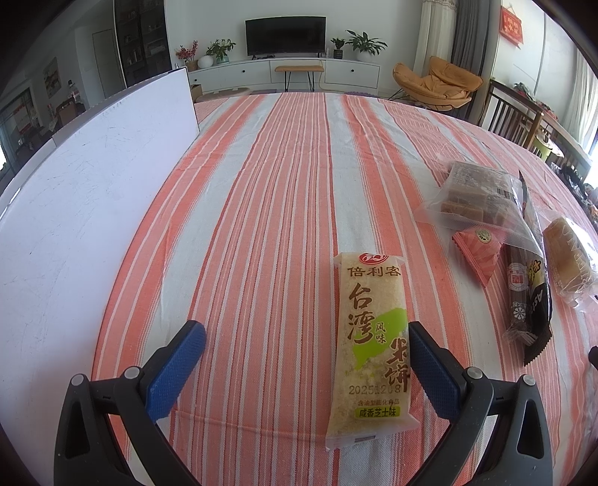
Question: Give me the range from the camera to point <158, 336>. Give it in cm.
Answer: 10.6

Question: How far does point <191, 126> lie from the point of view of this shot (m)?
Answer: 0.227

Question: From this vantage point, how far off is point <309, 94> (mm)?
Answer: 357

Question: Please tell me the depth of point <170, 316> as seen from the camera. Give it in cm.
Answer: 11.4

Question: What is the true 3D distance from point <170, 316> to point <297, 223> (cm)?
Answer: 10.1

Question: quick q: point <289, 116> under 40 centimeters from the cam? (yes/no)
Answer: Yes.

